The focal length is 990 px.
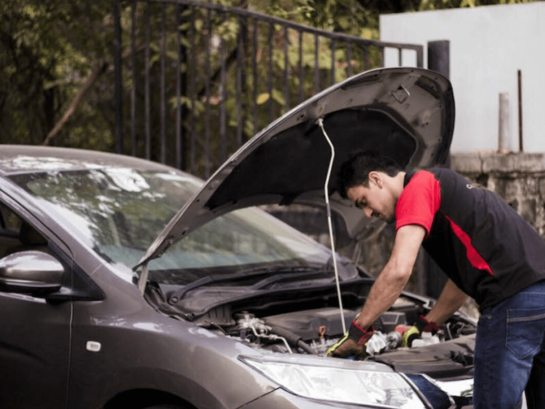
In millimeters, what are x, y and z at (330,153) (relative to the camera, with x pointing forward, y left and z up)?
(4819, -284, 248)

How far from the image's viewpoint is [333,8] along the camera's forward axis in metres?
9.35

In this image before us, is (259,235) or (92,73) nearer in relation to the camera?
(259,235)

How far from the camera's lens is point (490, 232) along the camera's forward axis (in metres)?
3.84

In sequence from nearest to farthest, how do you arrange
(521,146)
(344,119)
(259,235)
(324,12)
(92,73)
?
(344,119), (259,235), (521,146), (324,12), (92,73)

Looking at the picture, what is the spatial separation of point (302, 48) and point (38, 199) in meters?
4.11

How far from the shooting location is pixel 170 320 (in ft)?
12.9

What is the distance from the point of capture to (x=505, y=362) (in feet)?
12.3

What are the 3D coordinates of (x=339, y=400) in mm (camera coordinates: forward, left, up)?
(3626, -247, -720)

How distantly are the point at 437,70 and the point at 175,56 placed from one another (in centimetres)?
319

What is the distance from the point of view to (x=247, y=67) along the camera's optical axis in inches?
376

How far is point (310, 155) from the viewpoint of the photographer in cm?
474

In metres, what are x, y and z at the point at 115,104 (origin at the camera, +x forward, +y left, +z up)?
(8.91, 1.42, 0.90)

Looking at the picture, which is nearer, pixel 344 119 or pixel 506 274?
pixel 506 274

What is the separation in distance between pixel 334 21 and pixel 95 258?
5.67m

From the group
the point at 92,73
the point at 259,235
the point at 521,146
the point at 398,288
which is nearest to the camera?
the point at 398,288

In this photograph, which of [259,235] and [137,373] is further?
[259,235]

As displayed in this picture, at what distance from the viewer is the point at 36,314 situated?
419 centimetres

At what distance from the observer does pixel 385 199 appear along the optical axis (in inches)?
158

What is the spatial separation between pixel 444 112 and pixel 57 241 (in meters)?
1.94

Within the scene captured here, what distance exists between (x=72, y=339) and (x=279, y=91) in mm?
5157

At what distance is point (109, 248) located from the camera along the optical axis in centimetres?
444

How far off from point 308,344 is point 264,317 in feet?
0.93
